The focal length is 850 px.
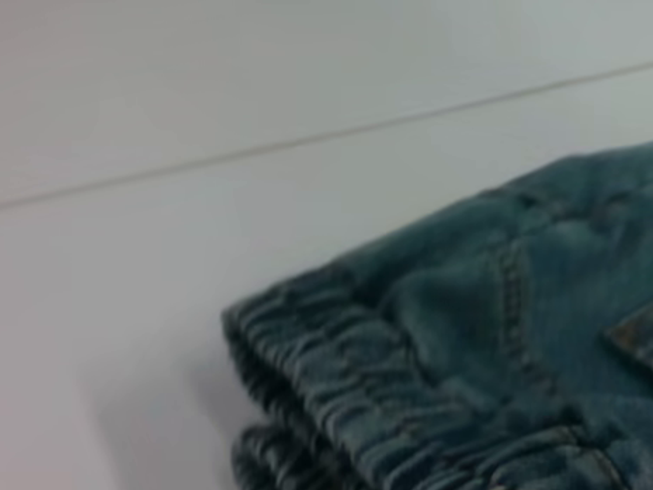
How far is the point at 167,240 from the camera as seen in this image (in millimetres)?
350

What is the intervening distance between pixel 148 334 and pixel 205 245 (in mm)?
54

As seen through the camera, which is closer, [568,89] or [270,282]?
[270,282]

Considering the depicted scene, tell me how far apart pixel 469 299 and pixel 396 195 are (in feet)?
0.348

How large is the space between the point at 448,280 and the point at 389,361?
41mm

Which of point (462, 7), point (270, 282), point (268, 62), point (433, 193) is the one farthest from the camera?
point (462, 7)

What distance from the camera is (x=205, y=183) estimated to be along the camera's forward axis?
38.3 cm

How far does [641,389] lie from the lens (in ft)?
0.965

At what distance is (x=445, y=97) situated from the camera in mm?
462

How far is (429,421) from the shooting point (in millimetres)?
251

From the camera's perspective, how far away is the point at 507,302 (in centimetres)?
29.6

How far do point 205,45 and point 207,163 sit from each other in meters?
0.122

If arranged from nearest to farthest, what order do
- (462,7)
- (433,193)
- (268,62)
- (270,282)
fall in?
(270,282), (433,193), (268,62), (462,7)

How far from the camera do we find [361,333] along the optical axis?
0.269 m

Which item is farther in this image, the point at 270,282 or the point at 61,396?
the point at 270,282

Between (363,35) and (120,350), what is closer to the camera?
(120,350)

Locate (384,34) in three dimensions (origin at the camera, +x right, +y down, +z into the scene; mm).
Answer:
(35, -129, 518)

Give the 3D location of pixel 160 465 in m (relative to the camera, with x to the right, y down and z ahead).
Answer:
(-0.051, 0.068, 0.270)

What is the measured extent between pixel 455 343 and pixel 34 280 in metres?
0.160

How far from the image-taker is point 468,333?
0.286m

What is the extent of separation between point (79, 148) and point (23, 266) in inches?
3.28

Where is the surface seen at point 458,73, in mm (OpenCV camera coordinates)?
(75, -98, 486)

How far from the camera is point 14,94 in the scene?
0.429 metres
